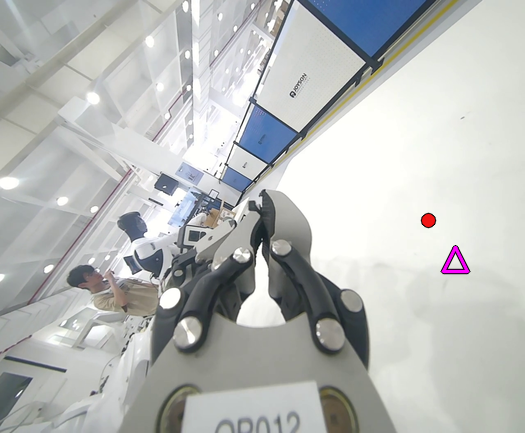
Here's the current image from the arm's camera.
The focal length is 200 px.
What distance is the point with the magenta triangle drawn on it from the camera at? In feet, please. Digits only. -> 0.5
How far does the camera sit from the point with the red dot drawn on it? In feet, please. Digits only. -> 0.6
